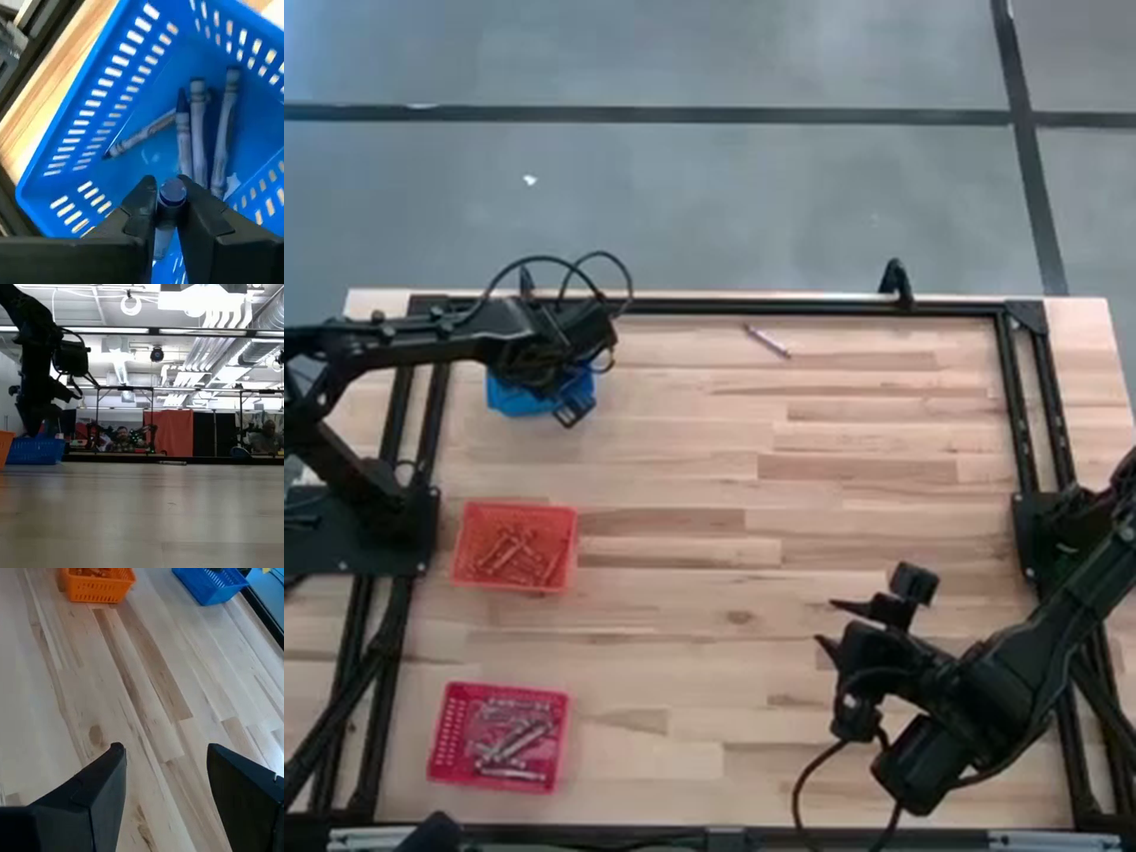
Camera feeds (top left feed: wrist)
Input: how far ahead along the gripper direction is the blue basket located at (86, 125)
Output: 4.9 cm
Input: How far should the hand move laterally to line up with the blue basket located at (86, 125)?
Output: left: 4.4 cm
